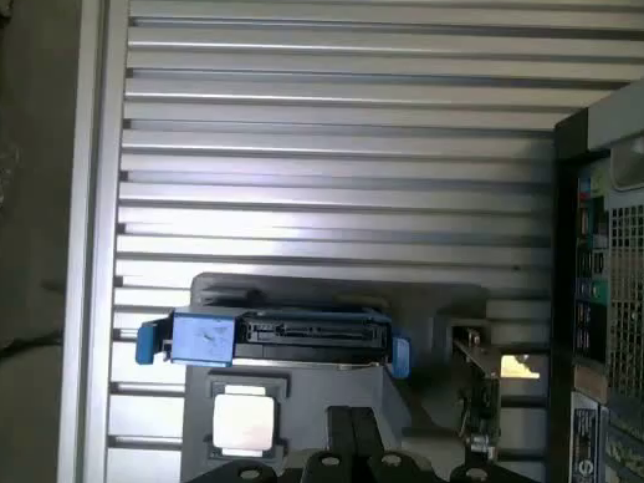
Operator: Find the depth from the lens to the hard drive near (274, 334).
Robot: 209 mm
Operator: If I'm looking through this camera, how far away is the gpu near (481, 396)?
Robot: 302 mm
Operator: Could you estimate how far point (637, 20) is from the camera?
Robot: 370 mm
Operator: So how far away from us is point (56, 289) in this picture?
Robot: 1179 mm
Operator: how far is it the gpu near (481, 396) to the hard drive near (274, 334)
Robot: 160 mm
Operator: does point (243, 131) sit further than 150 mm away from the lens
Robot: yep
